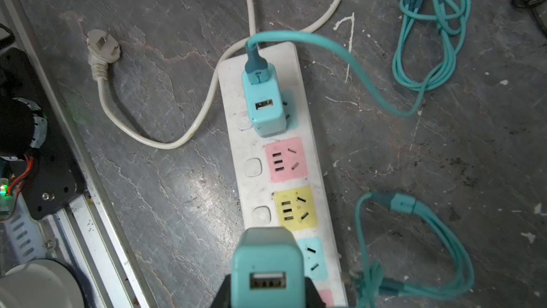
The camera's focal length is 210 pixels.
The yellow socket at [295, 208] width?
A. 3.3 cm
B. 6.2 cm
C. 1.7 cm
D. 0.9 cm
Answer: A
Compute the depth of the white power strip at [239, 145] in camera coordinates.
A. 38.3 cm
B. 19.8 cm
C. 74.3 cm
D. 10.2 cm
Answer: B
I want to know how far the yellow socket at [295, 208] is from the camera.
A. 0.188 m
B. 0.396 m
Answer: A
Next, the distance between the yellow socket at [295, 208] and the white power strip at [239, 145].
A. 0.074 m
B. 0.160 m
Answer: A
